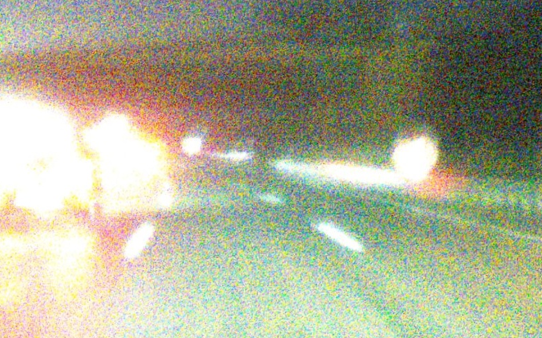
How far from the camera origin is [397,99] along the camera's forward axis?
193 feet

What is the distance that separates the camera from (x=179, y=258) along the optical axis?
1640cm

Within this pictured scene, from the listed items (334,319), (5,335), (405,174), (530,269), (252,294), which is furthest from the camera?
(405,174)

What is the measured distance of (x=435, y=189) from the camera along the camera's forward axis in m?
42.3

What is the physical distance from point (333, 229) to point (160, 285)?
33.0 ft

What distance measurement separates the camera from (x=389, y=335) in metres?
9.80

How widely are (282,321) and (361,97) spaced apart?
50.3m

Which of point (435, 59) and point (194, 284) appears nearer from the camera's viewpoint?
point (194, 284)

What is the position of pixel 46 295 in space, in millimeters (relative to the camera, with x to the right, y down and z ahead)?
(-2421, 1299, 12067)

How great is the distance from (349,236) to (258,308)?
9949 millimetres

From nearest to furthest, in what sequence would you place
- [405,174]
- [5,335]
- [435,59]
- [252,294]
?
1. [5,335]
2. [252,294]
3. [405,174]
4. [435,59]

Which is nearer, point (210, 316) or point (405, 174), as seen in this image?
point (210, 316)

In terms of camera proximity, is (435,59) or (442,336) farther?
(435,59)

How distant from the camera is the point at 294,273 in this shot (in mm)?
15121

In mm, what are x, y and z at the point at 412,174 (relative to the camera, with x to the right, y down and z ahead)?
(5346, 195, 42180)

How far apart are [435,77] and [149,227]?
3604 cm

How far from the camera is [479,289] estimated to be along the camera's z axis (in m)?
13.0

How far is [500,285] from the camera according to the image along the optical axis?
13337mm

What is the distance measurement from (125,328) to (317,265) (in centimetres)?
599

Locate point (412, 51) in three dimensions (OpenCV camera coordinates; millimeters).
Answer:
(7395, -5850, 58157)

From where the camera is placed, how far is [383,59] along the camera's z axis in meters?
59.5

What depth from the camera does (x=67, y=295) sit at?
12.1 metres

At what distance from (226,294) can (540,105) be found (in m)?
19.0
